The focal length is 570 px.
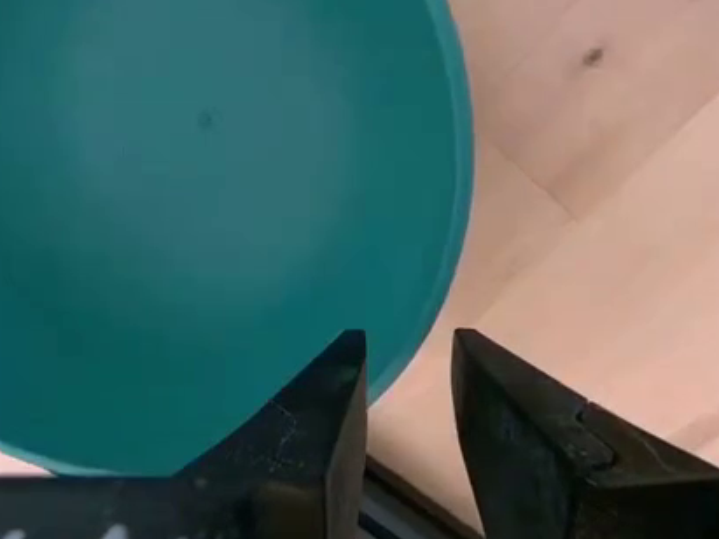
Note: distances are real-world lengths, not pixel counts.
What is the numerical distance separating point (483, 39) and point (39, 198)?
13.8 centimetres

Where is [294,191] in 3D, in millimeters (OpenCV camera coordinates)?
(-20, -24, 171)

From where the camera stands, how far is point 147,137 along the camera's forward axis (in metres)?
0.172

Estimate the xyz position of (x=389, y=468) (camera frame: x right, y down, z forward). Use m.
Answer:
(0.011, 0.073, 0.209)

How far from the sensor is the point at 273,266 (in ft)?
0.581

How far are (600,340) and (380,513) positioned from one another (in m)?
0.096

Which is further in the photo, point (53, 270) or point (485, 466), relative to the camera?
point (53, 270)

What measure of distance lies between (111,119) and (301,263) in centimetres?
7.2

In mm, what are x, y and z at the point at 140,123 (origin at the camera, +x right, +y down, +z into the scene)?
(-66, -44, 171)

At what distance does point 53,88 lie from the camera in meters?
0.164

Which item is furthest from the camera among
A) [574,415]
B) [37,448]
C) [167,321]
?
[167,321]

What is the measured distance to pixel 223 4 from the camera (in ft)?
0.510

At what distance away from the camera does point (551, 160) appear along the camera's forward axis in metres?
0.163

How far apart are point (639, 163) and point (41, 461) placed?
17.5 centimetres

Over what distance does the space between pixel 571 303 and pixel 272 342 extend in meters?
0.094

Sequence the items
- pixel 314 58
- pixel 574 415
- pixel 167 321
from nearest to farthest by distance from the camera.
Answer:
pixel 574 415 < pixel 314 58 < pixel 167 321

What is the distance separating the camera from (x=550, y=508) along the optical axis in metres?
0.066

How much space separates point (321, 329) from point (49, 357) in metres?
0.076

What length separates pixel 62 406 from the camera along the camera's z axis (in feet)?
0.486

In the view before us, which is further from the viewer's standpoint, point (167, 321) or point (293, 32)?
point (167, 321)

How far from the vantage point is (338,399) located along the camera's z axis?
0.075 meters

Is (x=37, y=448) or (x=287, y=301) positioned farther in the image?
(x=287, y=301)

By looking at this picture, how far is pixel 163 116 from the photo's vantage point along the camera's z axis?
0.557 feet
